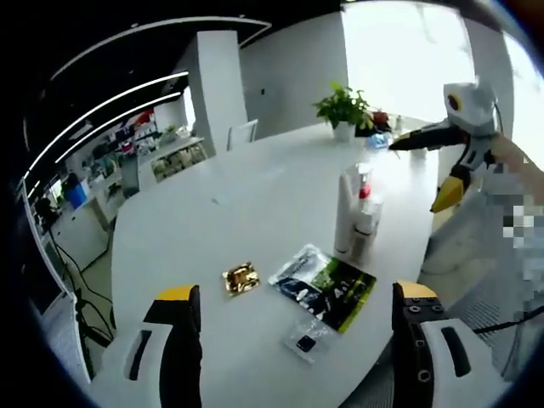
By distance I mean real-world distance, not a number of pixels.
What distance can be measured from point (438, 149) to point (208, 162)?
106.0 centimetres

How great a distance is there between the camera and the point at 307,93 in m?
2.219

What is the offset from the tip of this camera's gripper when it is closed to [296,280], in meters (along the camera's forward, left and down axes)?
(0.175, -0.014, 0.073)

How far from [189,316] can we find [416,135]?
33.5 cm

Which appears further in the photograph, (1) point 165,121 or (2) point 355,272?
(1) point 165,121

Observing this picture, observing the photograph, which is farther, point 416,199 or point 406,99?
point 406,99

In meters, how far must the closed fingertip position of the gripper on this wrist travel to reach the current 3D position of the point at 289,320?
0.166

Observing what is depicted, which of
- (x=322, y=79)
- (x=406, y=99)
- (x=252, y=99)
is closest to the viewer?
(x=406, y=99)

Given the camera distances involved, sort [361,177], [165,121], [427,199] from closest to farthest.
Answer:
[361,177] → [427,199] → [165,121]

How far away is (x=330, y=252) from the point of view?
346mm

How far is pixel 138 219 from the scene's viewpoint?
1.752 ft

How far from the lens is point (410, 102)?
1.472m

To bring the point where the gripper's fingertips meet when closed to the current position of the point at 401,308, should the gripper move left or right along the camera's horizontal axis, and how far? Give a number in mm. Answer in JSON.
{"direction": "right", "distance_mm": 63}

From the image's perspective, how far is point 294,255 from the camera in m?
0.350

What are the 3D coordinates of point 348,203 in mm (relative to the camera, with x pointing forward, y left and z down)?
(242, -82, -8)

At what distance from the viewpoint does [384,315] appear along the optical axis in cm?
21.7

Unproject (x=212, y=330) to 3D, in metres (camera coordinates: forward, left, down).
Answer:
(0.226, 0.127, 0.198)

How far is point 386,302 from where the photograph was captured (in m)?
0.236

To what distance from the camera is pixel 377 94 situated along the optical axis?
1679mm

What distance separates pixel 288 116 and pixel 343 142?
1.989m

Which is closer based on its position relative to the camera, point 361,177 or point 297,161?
point 361,177

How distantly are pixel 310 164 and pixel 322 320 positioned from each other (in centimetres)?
61.4

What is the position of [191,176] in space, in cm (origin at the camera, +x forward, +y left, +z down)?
(81.4, 50.1, -16.8)

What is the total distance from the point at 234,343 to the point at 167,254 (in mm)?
298

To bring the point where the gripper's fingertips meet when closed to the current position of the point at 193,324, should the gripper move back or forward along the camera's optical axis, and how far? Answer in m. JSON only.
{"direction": "back", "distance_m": 0.060}

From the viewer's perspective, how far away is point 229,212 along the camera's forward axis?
50.1 centimetres

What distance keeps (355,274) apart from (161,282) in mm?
408
